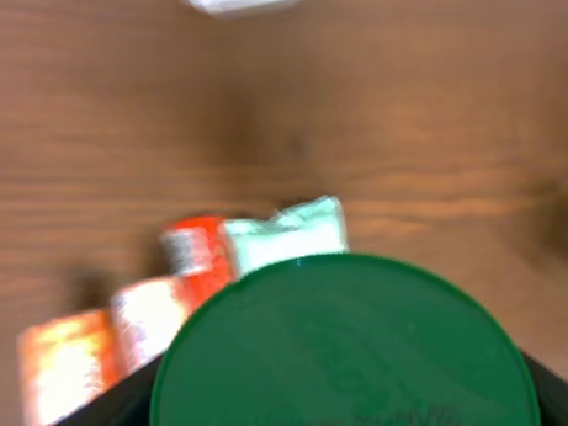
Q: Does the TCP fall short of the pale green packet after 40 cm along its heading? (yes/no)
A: no
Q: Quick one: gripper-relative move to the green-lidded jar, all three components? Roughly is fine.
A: 0 cm right, then 2 cm up, then 2 cm back
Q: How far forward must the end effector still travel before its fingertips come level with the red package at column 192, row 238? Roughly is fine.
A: about 18 cm
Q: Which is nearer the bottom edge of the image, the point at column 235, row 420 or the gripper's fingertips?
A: the point at column 235, row 420
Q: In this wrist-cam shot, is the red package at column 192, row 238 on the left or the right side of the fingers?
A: left
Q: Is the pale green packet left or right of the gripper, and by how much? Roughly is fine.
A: 2 cm left
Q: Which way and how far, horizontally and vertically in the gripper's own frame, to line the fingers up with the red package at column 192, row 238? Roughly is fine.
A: 10 cm left, then 6 cm down
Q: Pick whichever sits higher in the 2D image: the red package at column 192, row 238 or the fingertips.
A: the red package at column 192, row 238
